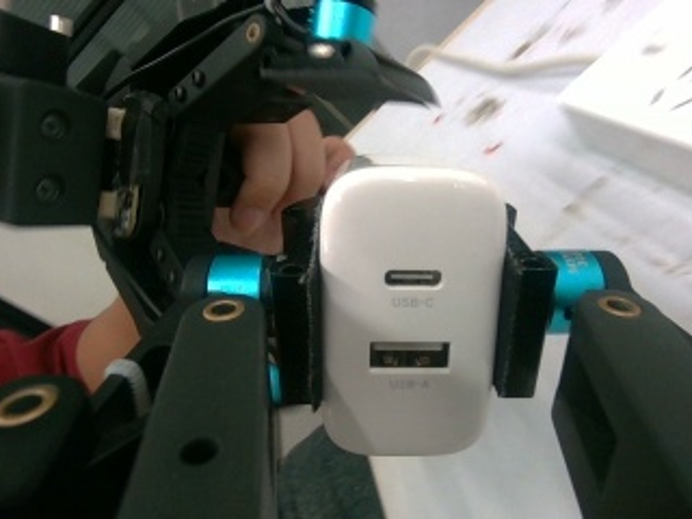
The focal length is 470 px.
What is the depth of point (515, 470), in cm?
16.3
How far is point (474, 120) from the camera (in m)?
0.342
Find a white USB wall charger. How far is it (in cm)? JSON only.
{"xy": [414, 217], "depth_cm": 8.8}
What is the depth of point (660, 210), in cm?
18.8
